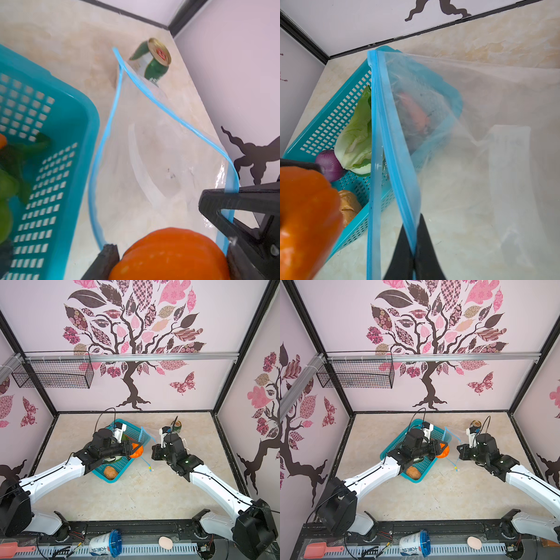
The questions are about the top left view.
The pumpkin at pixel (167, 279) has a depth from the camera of 6.8 cm.
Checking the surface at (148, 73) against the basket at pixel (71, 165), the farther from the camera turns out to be the surface at (148, 73).
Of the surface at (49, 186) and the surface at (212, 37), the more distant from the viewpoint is the surface at (212, 37).
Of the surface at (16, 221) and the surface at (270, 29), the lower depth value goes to the surface at (16, 221).
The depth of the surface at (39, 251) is 18.8 cm.
